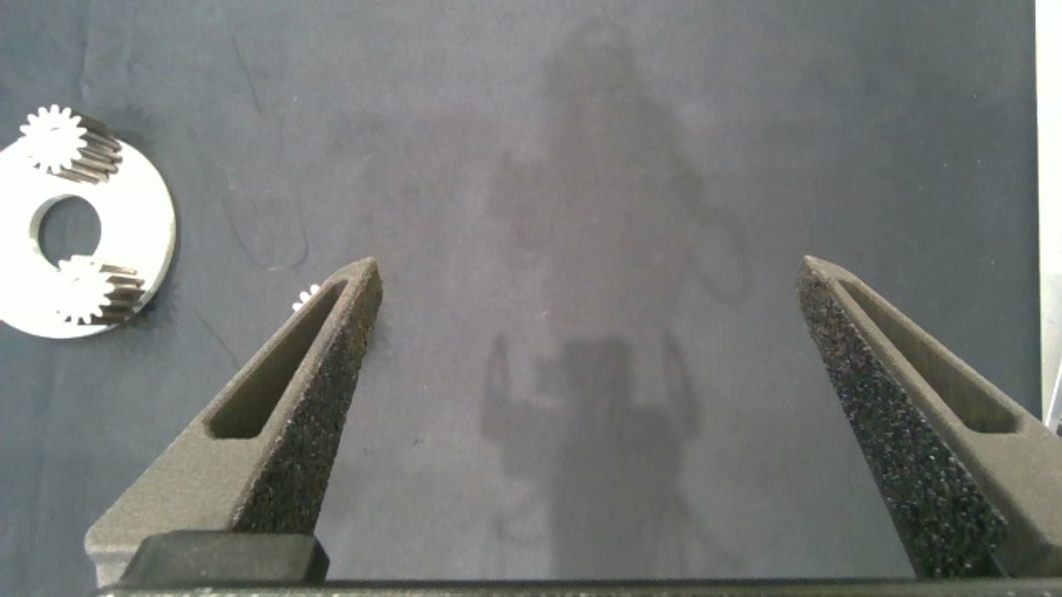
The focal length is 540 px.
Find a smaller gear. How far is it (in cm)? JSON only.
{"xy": [105, 291], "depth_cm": 32.0}
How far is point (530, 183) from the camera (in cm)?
34.6
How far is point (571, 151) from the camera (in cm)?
34.6
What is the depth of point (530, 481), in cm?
33.3
